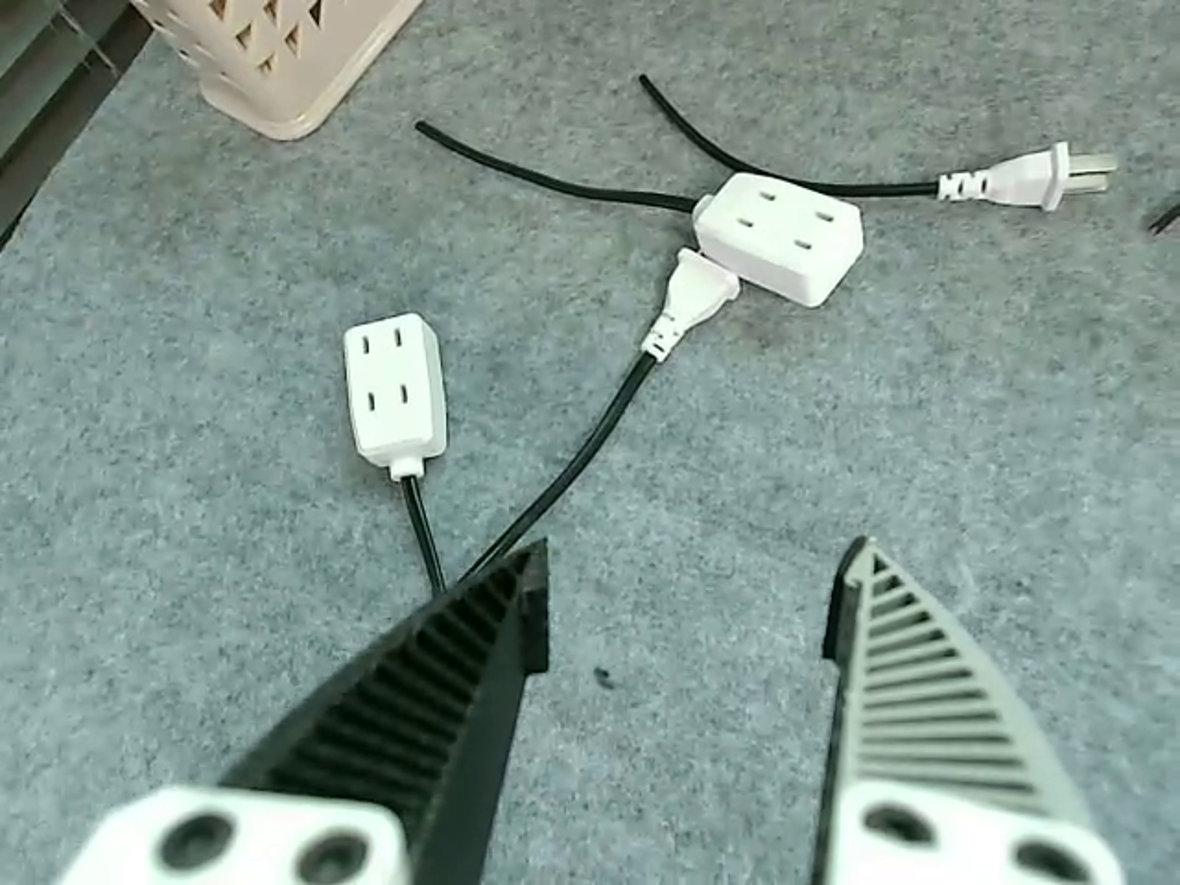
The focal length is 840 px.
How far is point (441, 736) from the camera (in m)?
0.092
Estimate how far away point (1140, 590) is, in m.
0.238
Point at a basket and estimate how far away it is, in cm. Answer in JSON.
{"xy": [277, 63], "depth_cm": 30.8}
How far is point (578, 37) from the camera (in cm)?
33.7
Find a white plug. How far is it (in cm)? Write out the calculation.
Location: (793, 240)
Opposite edges: (696, 209), (853, 263)
Span in the image = sqrt((853 - 696)^2 + (263 - 209)^2) = 166 px
Physical span ≈ 5.2 cm
Distance from the camera = focal length * physical span / span in the image = 840 * 5.2 / 166 = 26.3 cm
